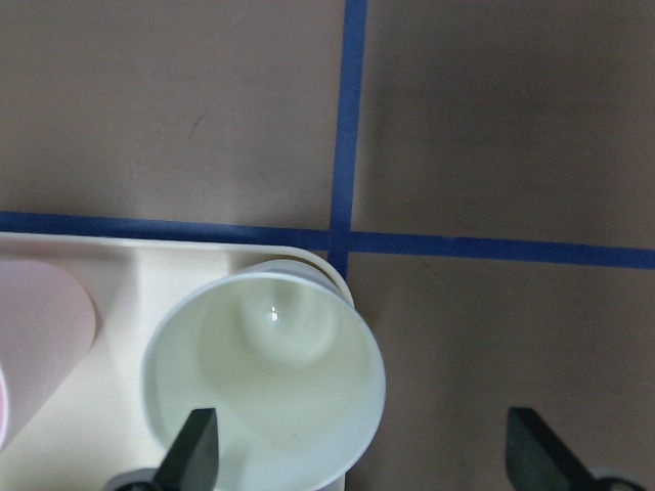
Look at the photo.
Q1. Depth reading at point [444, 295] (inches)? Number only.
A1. 9.0

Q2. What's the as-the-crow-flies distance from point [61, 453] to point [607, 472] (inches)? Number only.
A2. 11.0

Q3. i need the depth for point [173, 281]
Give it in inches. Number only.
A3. 8.8

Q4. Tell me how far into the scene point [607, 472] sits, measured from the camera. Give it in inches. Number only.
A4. 9.6

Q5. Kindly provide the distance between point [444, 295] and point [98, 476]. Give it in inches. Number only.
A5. 7.7

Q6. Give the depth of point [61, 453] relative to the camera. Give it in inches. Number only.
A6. 9.3

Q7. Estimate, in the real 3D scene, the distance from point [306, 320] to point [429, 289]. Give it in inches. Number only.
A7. 2.4

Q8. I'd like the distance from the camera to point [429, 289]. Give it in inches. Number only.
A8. 9.0

